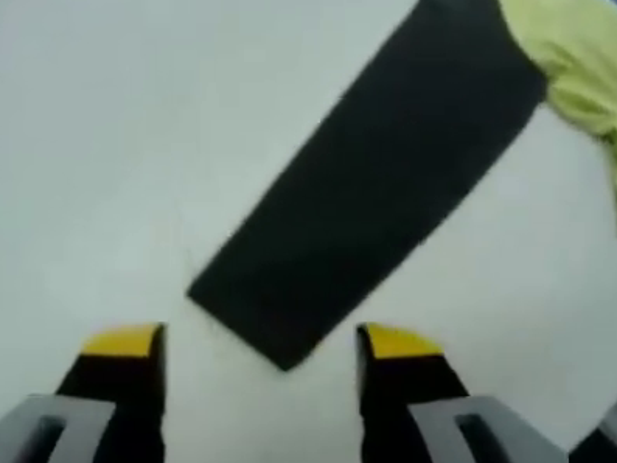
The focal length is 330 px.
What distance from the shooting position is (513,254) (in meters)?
0.20

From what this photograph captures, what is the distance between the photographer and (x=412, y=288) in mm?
201

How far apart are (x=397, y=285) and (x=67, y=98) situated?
351mm

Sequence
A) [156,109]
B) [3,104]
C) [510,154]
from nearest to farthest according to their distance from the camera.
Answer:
[510,154] < [156,109] < [3,104]

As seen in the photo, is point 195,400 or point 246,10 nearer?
point 195,400

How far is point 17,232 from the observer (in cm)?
22.9

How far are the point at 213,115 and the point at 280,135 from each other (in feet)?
0.19

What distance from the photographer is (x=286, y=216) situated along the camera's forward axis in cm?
21.3

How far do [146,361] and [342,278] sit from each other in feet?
0.46

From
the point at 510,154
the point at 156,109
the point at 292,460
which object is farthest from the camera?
the point at 156,109

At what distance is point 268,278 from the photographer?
206mm

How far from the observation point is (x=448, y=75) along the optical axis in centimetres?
22.5

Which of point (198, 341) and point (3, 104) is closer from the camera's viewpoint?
point (198, 341)

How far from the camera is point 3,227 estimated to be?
0.23 metres

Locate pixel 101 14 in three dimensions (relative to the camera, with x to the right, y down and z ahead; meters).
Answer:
(-0.247, -0.263, 0.281)

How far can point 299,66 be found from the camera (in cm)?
23.8

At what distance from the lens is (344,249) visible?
20.6 centimetres

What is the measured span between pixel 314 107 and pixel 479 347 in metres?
0.20

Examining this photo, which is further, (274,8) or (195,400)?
(274,8)

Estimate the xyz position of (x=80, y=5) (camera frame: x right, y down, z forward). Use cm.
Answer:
(-30.9, -30.9, 29.4)

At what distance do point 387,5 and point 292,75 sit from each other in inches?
4.82

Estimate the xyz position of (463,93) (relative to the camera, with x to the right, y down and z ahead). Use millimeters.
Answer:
(124, -100, 220)

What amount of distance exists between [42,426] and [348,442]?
0.612 feet
